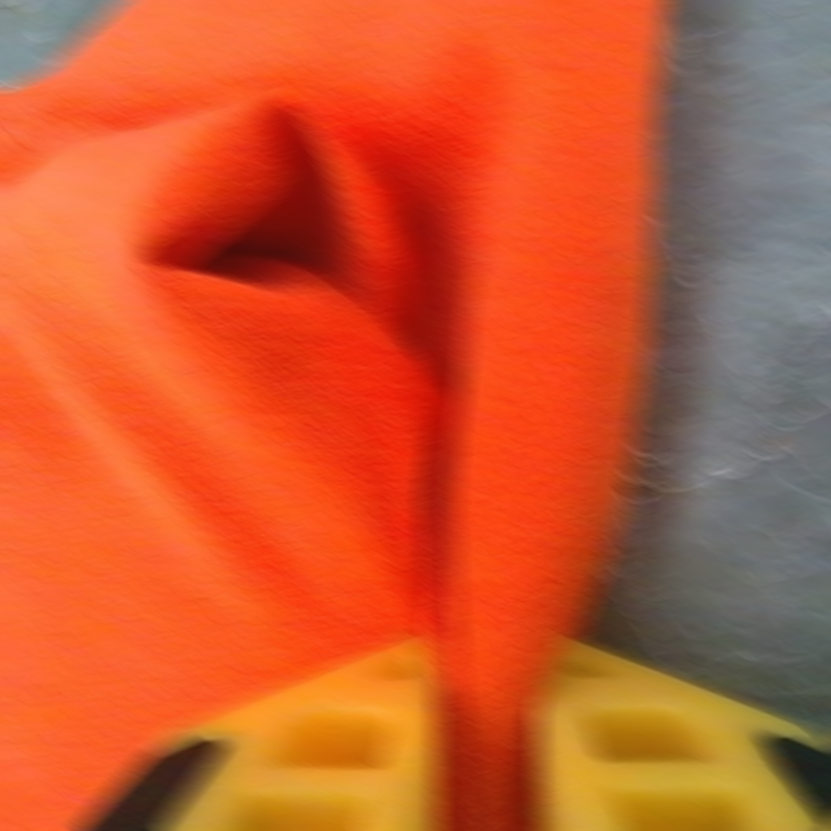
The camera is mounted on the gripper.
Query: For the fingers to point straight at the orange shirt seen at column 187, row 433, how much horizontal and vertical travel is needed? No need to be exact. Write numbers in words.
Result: four centimetres left and three centimetres up
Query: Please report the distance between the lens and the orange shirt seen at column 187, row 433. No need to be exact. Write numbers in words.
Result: nine centimetres
